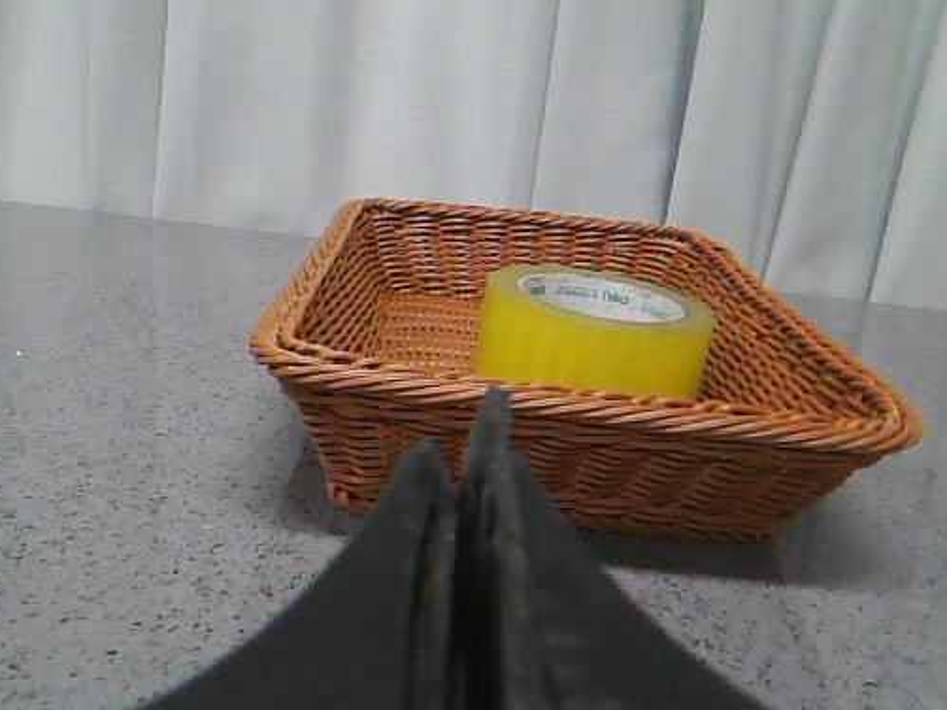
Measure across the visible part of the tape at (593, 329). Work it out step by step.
Actual size: about 10.4 cm
Edge pixels: (482, 319), (709, 341)
Size in pixels = sqrt((709 - 482)^2 + (341 - 319)^2) = 228 px
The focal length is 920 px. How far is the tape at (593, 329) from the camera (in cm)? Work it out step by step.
Depth = focal length * actual size / size in pixels = 920 * 10.4 / 228 = 42.0 cm
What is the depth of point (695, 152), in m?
0.770
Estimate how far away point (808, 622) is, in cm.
31.7
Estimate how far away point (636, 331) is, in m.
0.399
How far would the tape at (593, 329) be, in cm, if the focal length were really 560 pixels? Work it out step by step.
Depth = focal length * actual size / size in pixels = 560 * 10.4 / 228 = 25.5 cm
